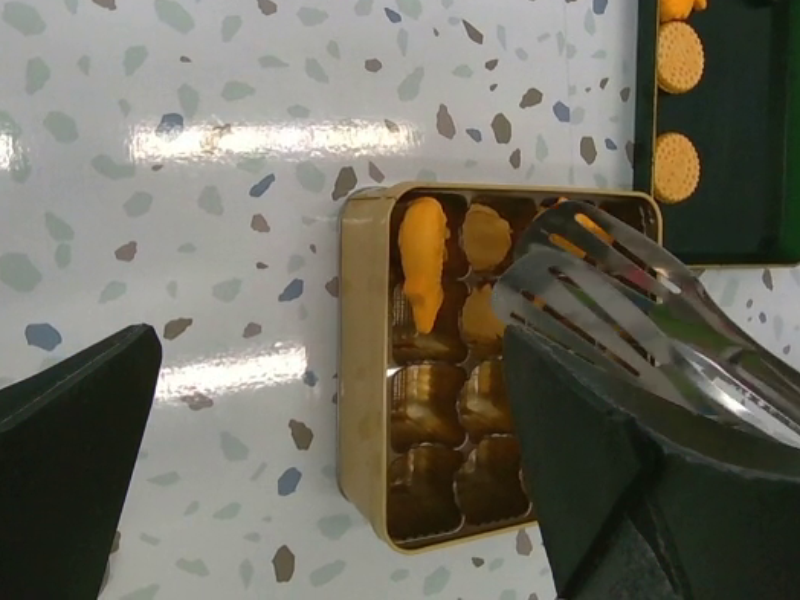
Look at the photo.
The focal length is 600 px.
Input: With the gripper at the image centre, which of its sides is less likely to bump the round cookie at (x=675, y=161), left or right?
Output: Left.
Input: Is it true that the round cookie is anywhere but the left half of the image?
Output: Yes.
